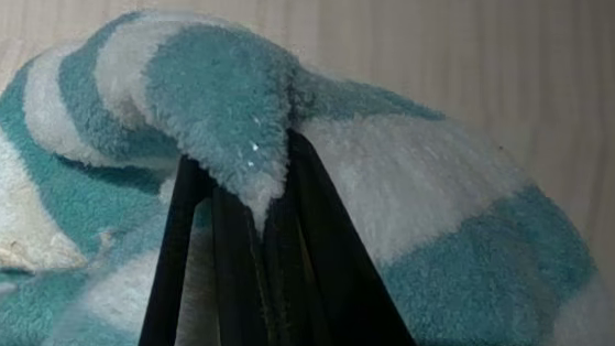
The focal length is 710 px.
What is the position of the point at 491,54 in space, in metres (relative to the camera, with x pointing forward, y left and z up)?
(0.284, -0.068, 0.045)

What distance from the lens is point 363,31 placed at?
0.285 meters

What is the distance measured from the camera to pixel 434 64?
0.282 meters

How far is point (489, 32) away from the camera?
287 mm

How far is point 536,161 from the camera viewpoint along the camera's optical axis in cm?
27.5

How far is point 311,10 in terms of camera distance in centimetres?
28.6

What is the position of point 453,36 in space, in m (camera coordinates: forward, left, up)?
(0.286, -0.055, 0.052)

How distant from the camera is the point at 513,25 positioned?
287 mm

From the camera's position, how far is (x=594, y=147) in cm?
27.8

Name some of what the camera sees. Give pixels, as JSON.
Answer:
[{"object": "striped cloth", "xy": [105, 182]}]

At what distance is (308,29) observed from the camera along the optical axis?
0.284 metres
